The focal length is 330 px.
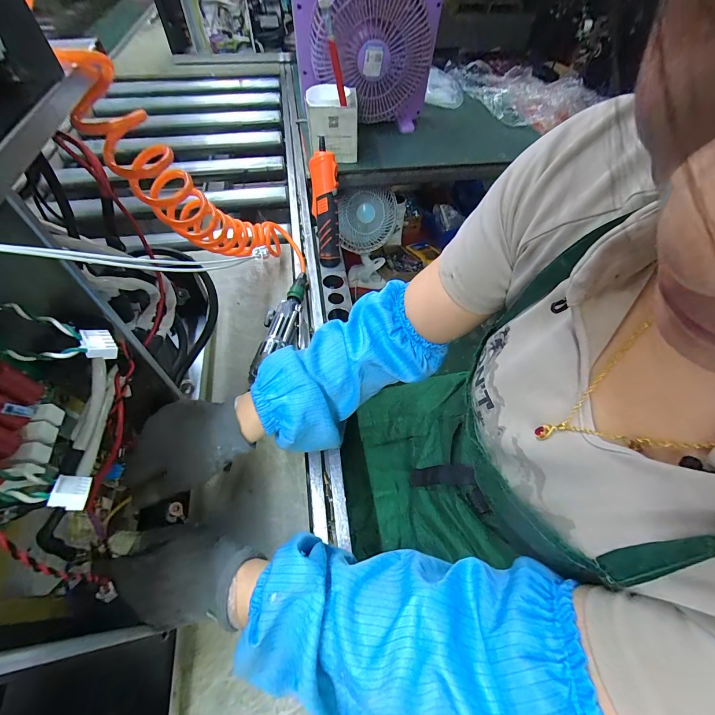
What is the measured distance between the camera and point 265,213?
79.5cm

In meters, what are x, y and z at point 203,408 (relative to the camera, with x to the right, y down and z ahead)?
(-0.156, 0.052, 0.334)

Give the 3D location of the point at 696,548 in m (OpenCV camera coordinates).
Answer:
(0.147, 0.083, 0.144)

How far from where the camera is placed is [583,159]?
203mm

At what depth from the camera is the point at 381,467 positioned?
0.55 m

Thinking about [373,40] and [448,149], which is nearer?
[373,40]

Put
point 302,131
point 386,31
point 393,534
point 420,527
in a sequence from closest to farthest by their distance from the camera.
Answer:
1. point 420,527
2. point 393,534
3. point 386,31
4. point 302,131

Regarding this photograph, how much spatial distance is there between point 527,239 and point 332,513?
344 mm

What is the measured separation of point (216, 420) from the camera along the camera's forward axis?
0.32m

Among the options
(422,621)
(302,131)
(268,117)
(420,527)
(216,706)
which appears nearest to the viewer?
(422,621)

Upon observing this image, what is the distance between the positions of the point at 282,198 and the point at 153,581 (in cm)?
76.5

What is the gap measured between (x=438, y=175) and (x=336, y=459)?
2.435 ft

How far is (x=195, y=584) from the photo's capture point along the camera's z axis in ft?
0.84

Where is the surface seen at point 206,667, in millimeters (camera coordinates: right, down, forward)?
(-140, 287, 306)

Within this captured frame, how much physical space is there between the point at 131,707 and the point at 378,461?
1.225ft

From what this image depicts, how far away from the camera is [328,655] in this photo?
0.23 meters

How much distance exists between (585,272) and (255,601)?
0.998 feet

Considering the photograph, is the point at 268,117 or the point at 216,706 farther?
the point at 268,117

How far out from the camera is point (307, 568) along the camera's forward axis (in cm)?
23.2

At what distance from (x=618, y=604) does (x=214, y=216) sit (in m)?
0.54

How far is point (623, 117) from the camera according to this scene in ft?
0.63

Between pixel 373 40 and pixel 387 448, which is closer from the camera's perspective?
pixel 387 448

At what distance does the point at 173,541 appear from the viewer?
0.27m
